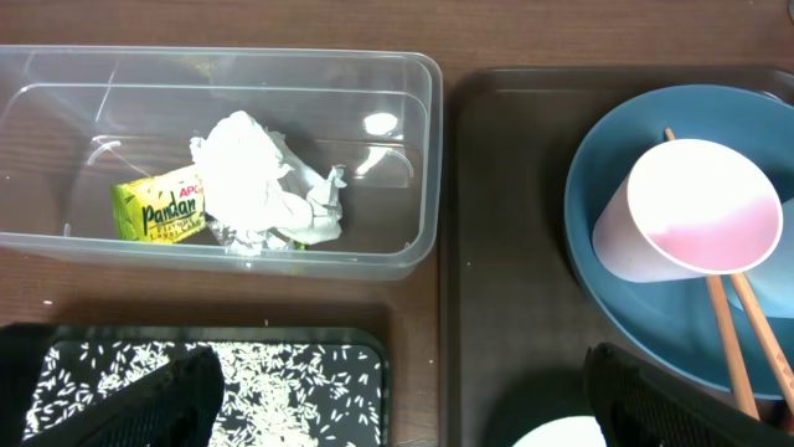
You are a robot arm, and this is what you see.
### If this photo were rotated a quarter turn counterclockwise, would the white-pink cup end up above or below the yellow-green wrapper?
Above.

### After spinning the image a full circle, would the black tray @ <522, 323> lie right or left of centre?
Right.

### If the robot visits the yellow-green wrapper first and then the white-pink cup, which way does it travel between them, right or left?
Right.

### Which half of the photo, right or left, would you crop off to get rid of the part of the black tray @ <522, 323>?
Right.

